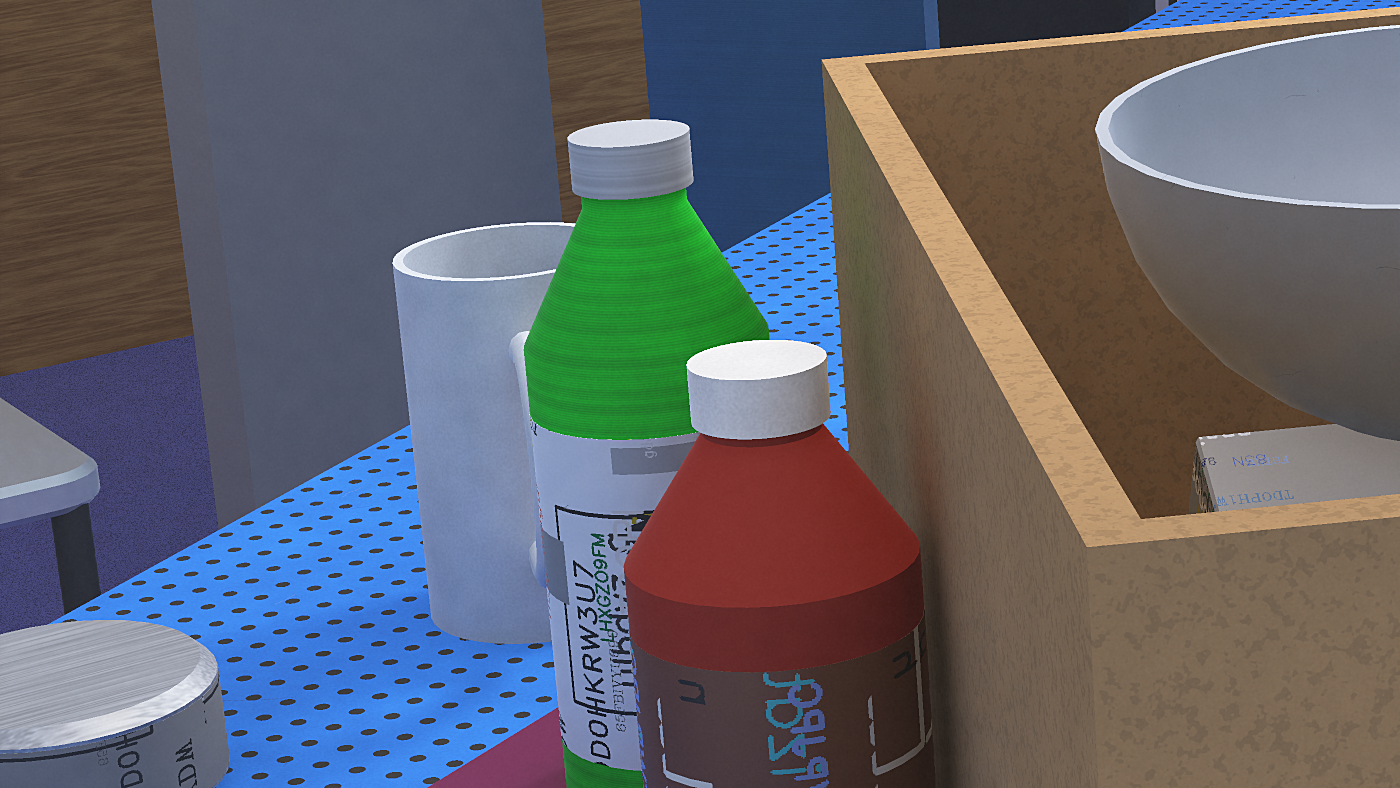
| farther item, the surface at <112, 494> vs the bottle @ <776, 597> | surface at <112, 494> |
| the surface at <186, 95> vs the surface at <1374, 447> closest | surface at <1374, 447> |
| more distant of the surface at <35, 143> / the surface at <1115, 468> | surface at <35, 143> |
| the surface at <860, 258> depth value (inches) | 33.0 |
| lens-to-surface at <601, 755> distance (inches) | 33.2 |
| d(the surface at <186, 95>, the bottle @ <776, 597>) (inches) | 90.2 |
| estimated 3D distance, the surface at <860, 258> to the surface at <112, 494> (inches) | 122.3 |
